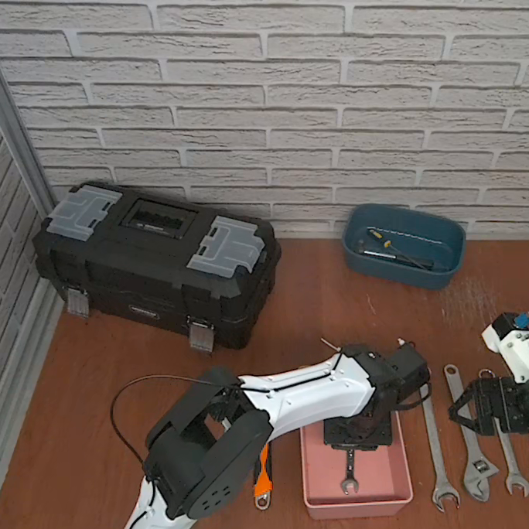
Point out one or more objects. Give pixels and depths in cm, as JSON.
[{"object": "teal plastic bin", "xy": [412, 245], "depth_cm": 121.4}, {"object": "screwdriver in teal bin", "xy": [389, 244], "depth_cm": 120.3}, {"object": "black plastic toolbox", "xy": [231, 264], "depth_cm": 93.8}]
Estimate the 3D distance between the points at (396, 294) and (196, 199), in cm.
46.9
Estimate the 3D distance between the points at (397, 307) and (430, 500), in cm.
38.1
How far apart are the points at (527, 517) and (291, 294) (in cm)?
57.0
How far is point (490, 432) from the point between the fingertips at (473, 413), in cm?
9.3
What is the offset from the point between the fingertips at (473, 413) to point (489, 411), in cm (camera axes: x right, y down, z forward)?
-0.9, -2.2, -9.2
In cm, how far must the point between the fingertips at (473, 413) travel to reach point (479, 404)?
9.7
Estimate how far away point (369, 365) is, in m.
0.69
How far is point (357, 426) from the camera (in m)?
0.77
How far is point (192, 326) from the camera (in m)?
0.99
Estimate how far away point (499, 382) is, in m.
0.65
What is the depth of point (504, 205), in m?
1.21
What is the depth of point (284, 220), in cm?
123.8
